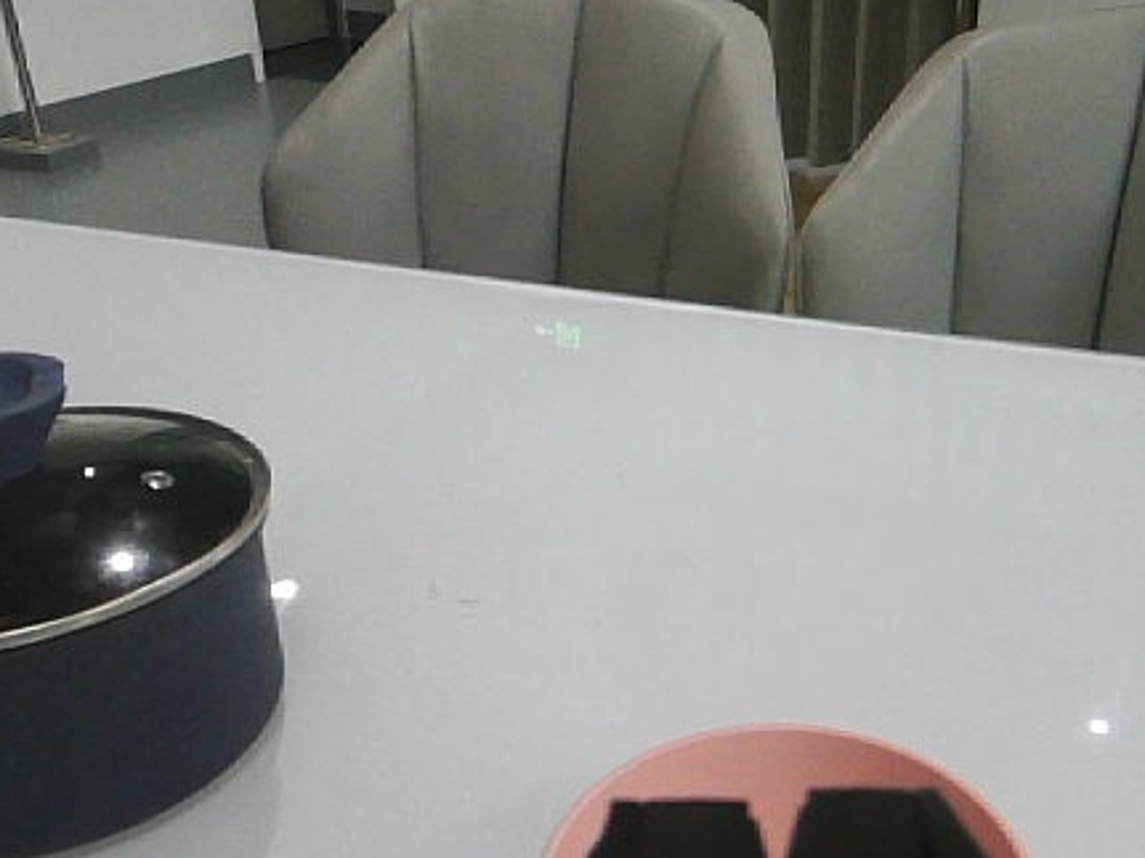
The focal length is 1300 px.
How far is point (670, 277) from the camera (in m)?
1.166
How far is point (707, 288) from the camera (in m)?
1.122
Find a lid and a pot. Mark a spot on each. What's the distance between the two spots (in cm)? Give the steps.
Lid: at (136, 500), depth ≈ 44.8 cm
Pot: at (91, 614), depth ≈ 39.7 cm
Offset in the image plane ≈ 3.7 cm
Depth offset = 44.8 - 39.7 = 5.1 cm
Total distance = sqrt(offset in the image plane^2 + depth offset^2) = sqrt(3.7^2 + 5.1^2) = 6.3 cm
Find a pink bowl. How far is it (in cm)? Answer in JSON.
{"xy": [763, 766], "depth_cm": 40.7}
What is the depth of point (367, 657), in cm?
53.4
